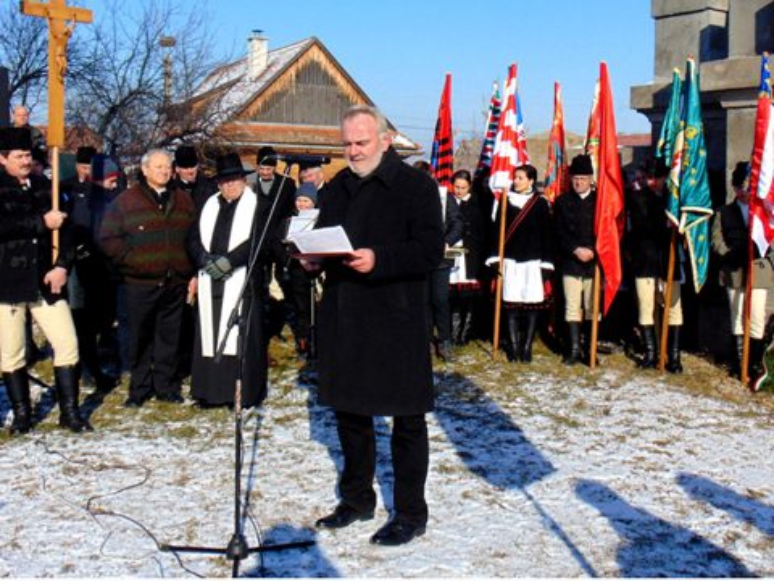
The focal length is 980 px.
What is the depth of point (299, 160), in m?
4.832
